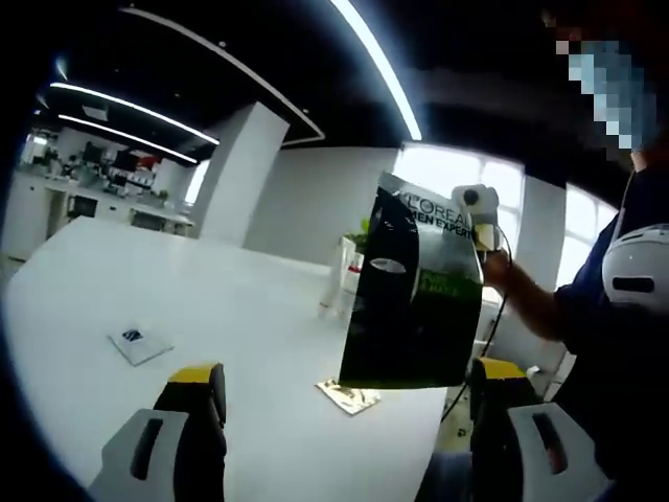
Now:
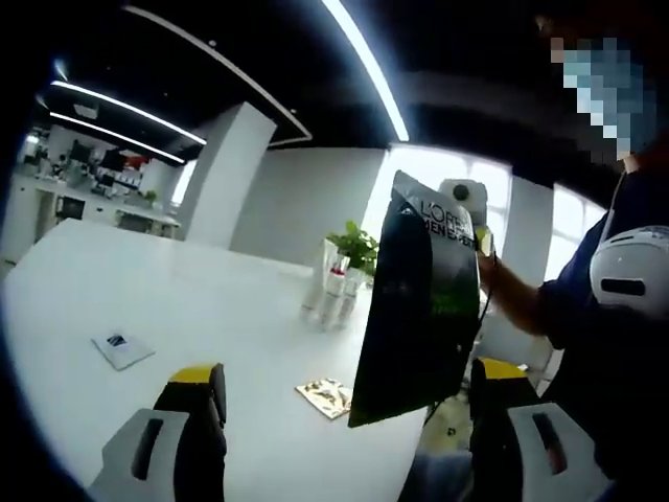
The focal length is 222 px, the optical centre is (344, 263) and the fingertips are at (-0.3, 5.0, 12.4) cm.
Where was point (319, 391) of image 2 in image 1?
[338, 387]
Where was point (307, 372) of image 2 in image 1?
[326, 369]
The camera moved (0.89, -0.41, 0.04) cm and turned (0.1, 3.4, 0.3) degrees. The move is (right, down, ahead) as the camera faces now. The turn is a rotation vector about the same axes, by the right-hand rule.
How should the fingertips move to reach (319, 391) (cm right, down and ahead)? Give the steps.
Match in image 1: (338, 387)
Lens distortion: too large to triangulate
Estimated depth ≈ 23.1 cm
Right of the camera ≈ -3.0 cm
Down from the camera ≈ 15.1 cm
From the fingertips = (right, down, depth) − fingertips = (-3.0, 15.1, 23.1) − (-0.3, 5.0, 12.4) = (-2.7, 10.1, 10.7) cm
If I closed now, would that point be between the fingertips? no
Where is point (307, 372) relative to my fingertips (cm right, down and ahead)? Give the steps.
Match in image 1: (326, 369)
Lens distortion: small
Corrected for the turn = (326, 369) rotated by (-0.1, -3.4, -0.3) degrees = (313, 370)
Parallax in x = 313 − 307 = 6 px, too small to triangulate
Estimated depth ≈ 27.0 cm
Right of the camera ≈ -5.0 cm
Down from the camera ≈ 14.6 cm
From the fingertips = (right, down, depth) − fingertips = (-5.0, 14.6, 27.0) − (-0.3, 5.0, 12.4) = (-4.7, 9.6, 14.6) cm
If I closed now, would that point be between the fingertips? no
